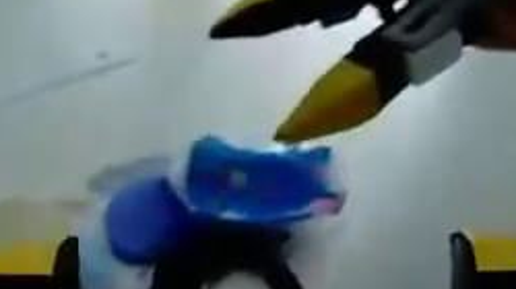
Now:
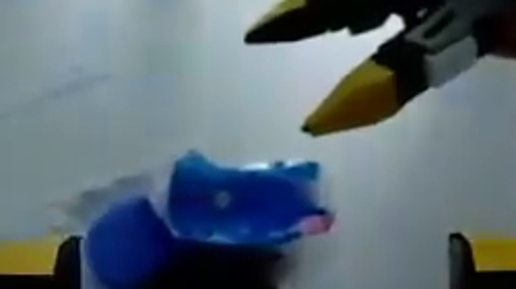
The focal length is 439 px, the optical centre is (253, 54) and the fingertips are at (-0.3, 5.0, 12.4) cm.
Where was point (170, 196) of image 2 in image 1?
[188, 174]
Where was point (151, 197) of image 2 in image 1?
[169, 174]
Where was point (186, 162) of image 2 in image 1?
[204, 143]
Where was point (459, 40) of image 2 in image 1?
[442, 34]
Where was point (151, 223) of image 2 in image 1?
[168, 200]
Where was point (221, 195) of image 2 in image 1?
[237, 174]
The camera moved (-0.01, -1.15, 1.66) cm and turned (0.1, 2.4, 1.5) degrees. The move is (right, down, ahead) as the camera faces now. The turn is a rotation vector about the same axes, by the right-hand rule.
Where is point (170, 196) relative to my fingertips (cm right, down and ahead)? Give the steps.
Match in image 1: (188, 174)
Lens distortion: too large to triangulate
Depth ≈ 30.5 cm
Right of the camera ≈ -6.0 cm
Down from the camera ≈ 10.3 cm
Offset = (right, down, depth) − fingertips = (-6.0, 10.3, 30.5) − (-0.3, 5.0, 12.4) = (-5.7, 5.3, 18.1) cm
Between the fingers? no
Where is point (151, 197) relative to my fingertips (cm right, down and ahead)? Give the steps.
Match in image 1: (169, 174)
Lens distortion: too large to triangulate
Depth ≈ 35.9 cm
Right of the camera ≈ -8.8 cm
Down from the camera ≈ 12.3 cm
Offset = (right, down, depth) − fingertips = (-8.8, 12.3, 35.9) − (-0.3, 5.0, 12.4) = (-8.5, 7.3, 23.5) cm
Between the fingers? no
